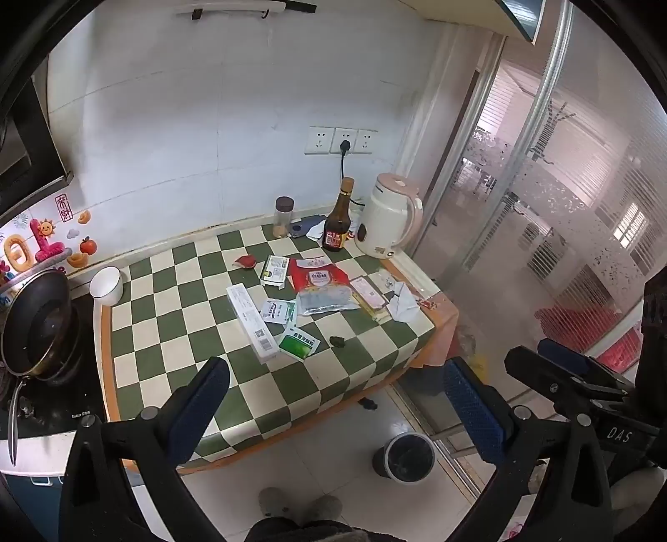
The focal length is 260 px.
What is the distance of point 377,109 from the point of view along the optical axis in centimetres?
65.6

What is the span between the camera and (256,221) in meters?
0.753

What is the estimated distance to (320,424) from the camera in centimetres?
108.1

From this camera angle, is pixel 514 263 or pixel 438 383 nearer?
pixel 514 263

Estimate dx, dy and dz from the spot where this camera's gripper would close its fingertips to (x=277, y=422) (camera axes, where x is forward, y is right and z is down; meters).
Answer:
(0.321, -0.115, 0.250)

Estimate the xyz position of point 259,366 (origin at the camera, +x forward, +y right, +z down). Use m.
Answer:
(0.485, -0.153, 0.173)

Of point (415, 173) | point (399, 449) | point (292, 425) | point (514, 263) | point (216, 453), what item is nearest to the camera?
point (216, 453)

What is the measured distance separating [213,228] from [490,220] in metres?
0.833

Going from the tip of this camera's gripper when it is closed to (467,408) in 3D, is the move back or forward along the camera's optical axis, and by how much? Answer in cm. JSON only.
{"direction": "back", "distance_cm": 5.0}

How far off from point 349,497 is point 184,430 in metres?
1.220

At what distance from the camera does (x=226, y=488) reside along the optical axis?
0.759 meters

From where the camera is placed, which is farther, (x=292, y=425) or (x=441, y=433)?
(x=441, y=433)

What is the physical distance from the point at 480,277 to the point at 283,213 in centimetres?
65.0

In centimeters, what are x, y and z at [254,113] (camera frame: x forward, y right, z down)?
(50.1, -19.4, -40.7)

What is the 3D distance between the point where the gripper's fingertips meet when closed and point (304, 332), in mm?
440

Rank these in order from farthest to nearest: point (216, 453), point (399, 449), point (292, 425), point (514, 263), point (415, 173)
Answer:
point (399, 449) > point (415, 173) > point (514, 263) > point (292, 425) > point (216, 453)

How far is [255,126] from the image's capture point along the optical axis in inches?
20.83

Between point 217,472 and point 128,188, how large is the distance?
44.12 inches

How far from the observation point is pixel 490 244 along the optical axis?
2.252 ft

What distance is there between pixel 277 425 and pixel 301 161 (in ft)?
2.242

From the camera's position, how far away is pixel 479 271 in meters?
0.744

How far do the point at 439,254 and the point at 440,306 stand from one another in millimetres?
254

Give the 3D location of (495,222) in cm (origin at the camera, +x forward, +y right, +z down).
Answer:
(64.9, 48.7, -17.7)

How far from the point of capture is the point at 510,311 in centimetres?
66.6

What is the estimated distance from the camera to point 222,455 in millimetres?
432

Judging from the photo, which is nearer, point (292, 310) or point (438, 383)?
point (292, 310)

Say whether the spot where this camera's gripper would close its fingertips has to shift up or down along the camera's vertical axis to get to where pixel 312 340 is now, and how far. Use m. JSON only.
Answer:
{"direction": "down", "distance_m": 0.093}
